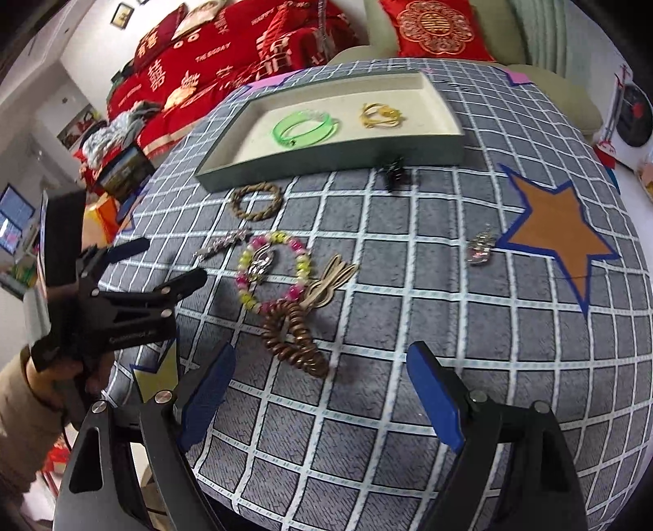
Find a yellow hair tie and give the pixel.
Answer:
(382, 115)

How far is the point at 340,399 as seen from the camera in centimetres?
13.9

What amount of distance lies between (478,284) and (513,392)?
7.5 cm

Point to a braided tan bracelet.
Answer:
(257, 201)

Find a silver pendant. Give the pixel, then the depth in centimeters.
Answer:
[482, 247], 15.3 centimeters

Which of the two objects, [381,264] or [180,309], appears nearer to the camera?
[381,264]

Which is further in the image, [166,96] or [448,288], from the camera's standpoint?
[166,96]

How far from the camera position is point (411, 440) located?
11.5 cm

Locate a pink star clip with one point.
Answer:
(223,245)

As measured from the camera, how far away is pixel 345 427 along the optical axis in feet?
0.427

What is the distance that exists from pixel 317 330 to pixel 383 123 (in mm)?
235

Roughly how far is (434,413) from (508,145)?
0.926ft

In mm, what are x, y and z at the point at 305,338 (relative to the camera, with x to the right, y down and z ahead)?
(-8, 31, 129)

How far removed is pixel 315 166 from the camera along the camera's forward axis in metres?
0.224

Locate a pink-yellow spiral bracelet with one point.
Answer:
(274,272)

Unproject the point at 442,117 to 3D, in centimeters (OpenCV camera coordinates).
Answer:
(13.9, -18.4, 21.6)

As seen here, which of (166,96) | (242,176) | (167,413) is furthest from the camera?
(166,96)

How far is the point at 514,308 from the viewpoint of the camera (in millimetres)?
129

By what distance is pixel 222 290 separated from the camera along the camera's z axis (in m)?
0.202

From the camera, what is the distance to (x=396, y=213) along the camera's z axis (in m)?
0.187

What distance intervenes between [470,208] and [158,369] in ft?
0.991

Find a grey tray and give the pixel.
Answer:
(335, 161)

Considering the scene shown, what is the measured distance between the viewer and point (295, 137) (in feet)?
0.820
